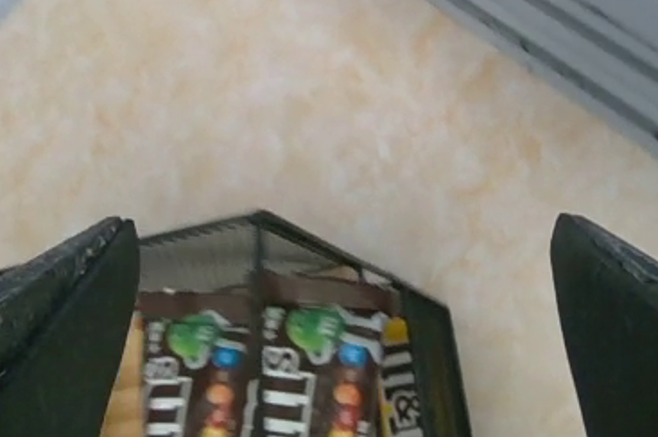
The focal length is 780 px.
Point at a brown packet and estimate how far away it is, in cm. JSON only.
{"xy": [323, 314], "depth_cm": 29.7}
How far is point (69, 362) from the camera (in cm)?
11.1
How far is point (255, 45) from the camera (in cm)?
57.9
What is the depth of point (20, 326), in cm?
9.6
